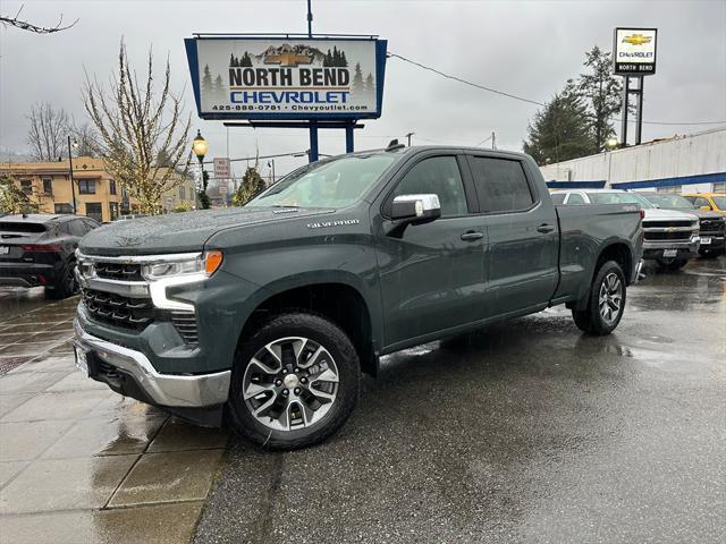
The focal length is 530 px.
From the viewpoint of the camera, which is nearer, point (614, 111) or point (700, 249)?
point (700, 249)

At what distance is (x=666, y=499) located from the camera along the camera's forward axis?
9.04 ft

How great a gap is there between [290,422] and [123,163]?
15.6 m

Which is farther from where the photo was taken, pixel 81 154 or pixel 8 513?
pixel 81 154

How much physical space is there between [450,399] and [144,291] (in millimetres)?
2453

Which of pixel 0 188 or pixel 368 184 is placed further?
pixel 0 188

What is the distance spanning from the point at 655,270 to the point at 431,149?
10.8 meters

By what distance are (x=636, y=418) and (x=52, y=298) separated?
32.6 ft

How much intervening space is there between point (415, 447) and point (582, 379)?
1996 mm

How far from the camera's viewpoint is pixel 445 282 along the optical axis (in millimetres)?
4027

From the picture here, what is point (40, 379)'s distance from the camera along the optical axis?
5.00 metres

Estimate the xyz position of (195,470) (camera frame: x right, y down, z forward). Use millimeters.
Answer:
(-985, 1172, 3145)

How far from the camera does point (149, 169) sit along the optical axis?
1641 cm

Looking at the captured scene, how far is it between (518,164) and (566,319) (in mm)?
2947

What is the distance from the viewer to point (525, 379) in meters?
4.65

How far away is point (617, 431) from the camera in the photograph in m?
3.57

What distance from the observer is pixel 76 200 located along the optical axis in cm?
5775

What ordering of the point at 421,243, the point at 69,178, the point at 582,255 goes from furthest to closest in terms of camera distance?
the point at 69,178 → the point at 582,255 → the point at 421,243

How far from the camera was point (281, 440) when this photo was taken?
10.7 ft

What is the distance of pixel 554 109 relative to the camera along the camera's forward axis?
65.2 meters

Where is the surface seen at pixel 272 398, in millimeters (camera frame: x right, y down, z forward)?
(-548, 768, 3244)

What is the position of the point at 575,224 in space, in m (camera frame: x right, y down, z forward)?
(2.12, -0.47, 5.32)

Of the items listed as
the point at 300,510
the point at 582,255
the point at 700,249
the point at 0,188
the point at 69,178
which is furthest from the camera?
the point at 69,178
